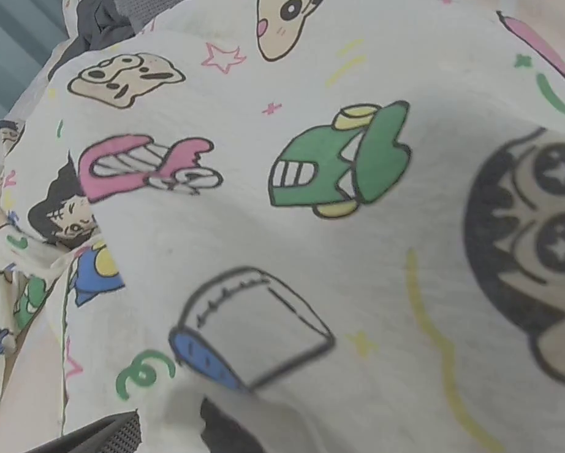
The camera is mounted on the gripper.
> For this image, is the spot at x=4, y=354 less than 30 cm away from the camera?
Yes.
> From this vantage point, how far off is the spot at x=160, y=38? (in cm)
Approx. 15.2 cm.
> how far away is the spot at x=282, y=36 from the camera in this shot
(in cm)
Approx. 13.0 cm.
